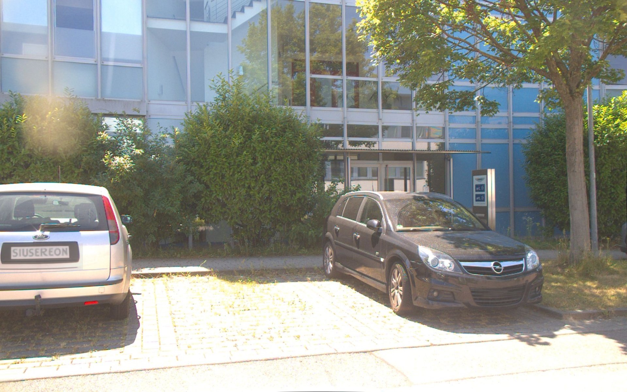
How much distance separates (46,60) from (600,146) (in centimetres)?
1482

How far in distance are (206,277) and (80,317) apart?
10.7 feet

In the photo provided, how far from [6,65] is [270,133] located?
7.61 metres

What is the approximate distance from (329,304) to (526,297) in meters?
2.48

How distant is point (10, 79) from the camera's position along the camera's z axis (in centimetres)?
1374

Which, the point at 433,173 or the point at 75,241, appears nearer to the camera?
the point at 75,241

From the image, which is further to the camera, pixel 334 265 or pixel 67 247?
pixel 334 265

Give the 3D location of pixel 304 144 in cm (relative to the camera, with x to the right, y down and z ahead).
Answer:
(-32, -104, 1202)

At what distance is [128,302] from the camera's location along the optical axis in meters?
5.85

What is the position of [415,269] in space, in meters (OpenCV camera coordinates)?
(1.12, 0.85, 6.12)

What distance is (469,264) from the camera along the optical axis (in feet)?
19.9

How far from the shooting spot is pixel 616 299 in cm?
693

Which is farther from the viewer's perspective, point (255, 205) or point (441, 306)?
point (255, 205)

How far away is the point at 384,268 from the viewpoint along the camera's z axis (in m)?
7.08

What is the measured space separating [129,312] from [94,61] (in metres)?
10.5

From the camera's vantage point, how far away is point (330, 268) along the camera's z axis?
9.22 m

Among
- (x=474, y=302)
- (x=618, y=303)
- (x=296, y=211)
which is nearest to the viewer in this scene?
(x=474, y=302)

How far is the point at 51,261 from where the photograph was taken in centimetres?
506

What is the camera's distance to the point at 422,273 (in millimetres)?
6140

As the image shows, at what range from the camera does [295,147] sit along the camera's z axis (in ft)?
39.2

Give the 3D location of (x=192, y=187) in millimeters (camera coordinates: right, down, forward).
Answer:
(-2657, -96, 11107)

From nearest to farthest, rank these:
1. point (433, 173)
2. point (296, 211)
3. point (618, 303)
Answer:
point (618, 303), point (296, 211), point (433, 173)

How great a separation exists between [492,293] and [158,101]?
11774 millimetres
